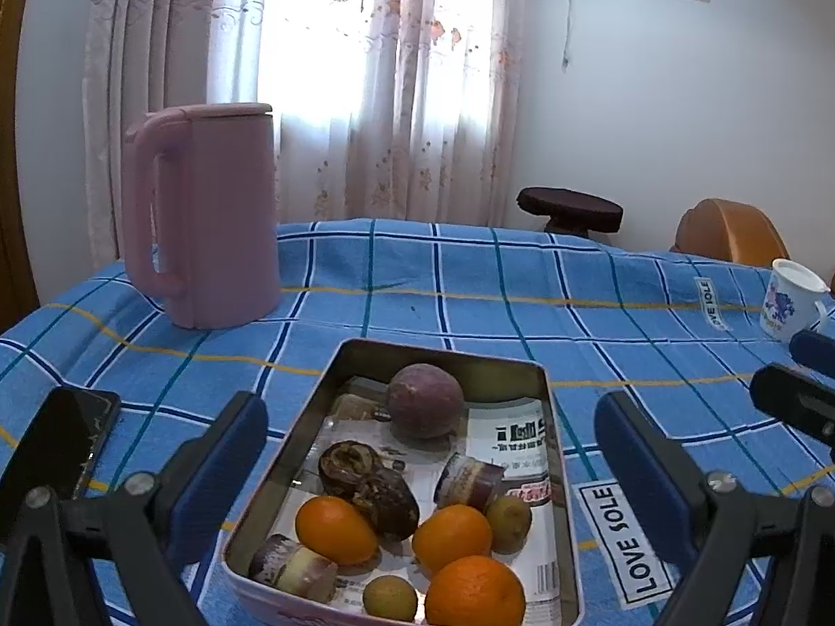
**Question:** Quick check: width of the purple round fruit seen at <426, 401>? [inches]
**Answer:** Roughly 2.0 inches

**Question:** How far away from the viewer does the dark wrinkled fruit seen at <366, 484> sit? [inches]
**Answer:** Roughly 7.3 inches

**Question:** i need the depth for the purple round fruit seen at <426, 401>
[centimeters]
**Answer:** Roughly 24.6 centimeters

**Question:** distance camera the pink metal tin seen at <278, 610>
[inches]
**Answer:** Roughly 4.7 inches

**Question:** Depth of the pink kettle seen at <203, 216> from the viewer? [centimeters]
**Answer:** Roughly 33.3 centimeters

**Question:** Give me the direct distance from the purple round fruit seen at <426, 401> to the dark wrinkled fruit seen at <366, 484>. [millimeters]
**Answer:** Roughly 73 millimeters

